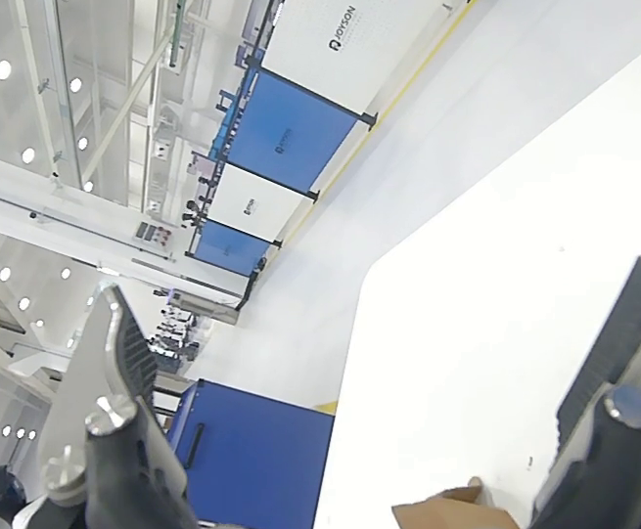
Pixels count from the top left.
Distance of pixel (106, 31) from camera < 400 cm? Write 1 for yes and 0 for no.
0
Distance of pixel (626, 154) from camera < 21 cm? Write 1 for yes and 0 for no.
0
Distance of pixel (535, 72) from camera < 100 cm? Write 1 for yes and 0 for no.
0
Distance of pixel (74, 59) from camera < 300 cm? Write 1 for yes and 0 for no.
0
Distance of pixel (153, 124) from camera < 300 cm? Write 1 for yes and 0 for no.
0
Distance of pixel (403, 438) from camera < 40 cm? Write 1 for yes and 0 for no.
0
